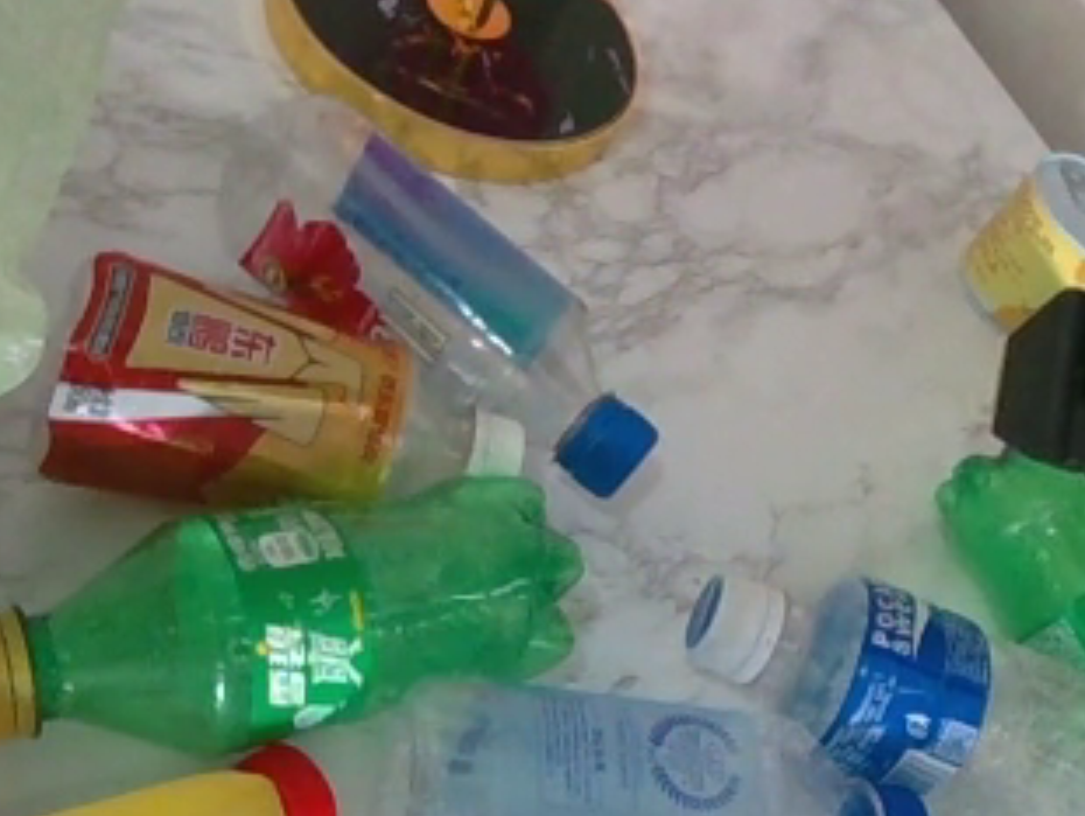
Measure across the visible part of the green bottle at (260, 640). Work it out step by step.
Physical span ~ 5.6 cm
Edges: (229, 515), (284, 733)
Apparent span = sqrt((284 - 229)**2 + (733 - 515)**2) = 225 px
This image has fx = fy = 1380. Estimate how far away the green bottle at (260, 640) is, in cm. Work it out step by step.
Depth = focal length * physical span / apparent span = 1380 * 5.6 / 225 = 34.3 cm
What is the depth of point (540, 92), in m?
0.556
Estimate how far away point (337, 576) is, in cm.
34.6
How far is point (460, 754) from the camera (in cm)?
34.2
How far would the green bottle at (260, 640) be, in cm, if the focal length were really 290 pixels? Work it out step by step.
Depth = focal length * physical span / apparent span = 290 * 5.6 / 225 = 7.2 cm
